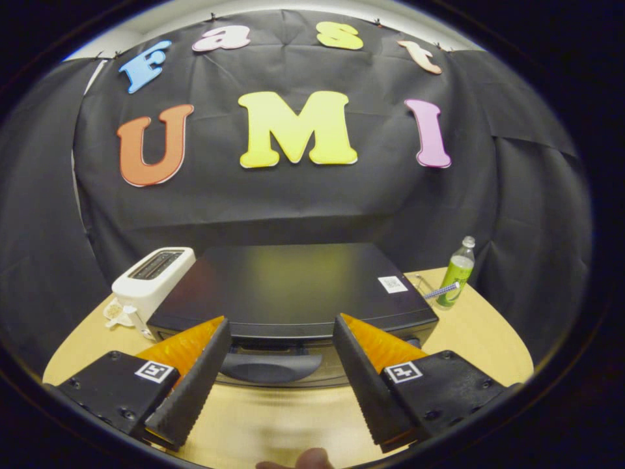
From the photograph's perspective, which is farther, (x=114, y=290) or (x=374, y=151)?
(x=374, y=151)

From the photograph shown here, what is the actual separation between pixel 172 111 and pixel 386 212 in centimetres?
79.4

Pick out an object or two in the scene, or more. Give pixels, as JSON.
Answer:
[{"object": "wooden table", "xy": [266, 423]}]

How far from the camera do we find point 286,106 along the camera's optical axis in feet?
1.693

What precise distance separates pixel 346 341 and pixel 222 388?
254 millimetres

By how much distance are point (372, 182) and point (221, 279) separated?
528mm

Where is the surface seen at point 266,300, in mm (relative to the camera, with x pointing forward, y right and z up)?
(222, -50, -86)

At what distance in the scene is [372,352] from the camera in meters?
0.092

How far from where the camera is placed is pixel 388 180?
613 mm

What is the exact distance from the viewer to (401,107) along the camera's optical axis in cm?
56.5

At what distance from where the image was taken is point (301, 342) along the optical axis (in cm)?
17.1

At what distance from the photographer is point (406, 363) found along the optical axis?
0.229 ft

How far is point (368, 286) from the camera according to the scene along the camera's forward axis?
0.252 meters

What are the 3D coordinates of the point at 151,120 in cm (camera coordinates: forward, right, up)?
(42.5, -50.9, 44.6)

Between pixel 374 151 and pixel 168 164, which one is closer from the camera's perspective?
pixel 168 164

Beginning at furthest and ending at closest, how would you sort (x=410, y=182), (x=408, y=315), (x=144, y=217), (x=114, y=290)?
(x=410, y=182), (x=144, y=217), (x=114, y=290), (x=408, y=315)

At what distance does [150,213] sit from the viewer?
0.508 meters

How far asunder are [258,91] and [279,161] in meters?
0.291
